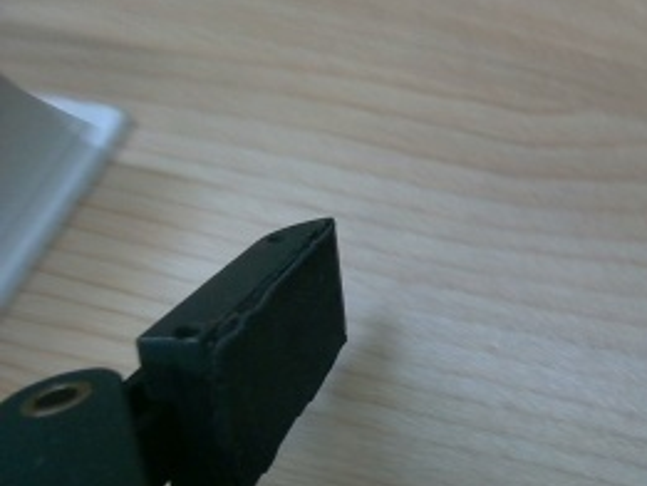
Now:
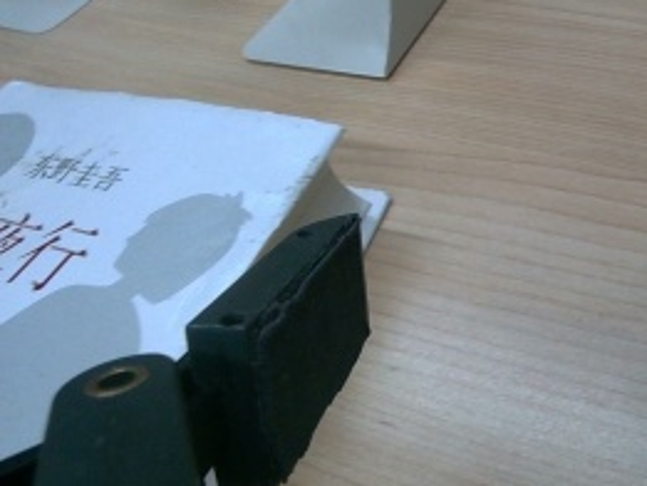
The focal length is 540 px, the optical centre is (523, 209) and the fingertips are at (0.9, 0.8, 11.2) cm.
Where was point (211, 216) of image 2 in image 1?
out of view
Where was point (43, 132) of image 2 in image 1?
out of view
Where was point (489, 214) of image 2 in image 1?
[270, 143]
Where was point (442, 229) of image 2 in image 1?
[200, 163]
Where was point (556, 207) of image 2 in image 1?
[361, 133]
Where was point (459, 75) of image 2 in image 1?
out of view
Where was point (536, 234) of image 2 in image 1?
[331, 170]
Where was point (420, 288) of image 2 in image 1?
[161, 247]
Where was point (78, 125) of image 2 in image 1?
out of view
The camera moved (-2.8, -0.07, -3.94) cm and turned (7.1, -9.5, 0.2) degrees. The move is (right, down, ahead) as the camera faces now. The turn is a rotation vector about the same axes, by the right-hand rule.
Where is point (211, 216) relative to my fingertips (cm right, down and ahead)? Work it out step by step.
Same point in image 1: out of view, so can't triangulate
Depth ≈ 14.0 cm
Right of the camera = (x − centre x) × depth ÷ focal length = (211 − 523) × 14.0 ÷ 540 = -8.1 cm
Down from the camera = (y − centre y) × depth ÷ focal length = (216 − 209) × 14.0 ÷ 540 = 0.2 cm
From the fingertips = (right, down, depth) − fingertips = (-8.1, 0.2, 14.0) − (0.9, 0.8, 11.2) = (-9.0, -0.6, 2.8) cm
Would the fingertips close on that exact spot? no
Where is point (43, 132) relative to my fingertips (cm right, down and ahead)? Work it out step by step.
Same point in image 1: out of view, so can't triangulate
Depth ≈ 17.0 cm
Right of the camera ≈ -15.3 cm
Down from the camera ≈ -2.5 cm
From the fingertips = (right, down, depth) − fingertips = (-15.3, -2.5, 17.0) − (0.9, 0.8, 11.2) = (-16.2, -3.3, 5.8) cm
Would the fingertips close on that exact spot? no
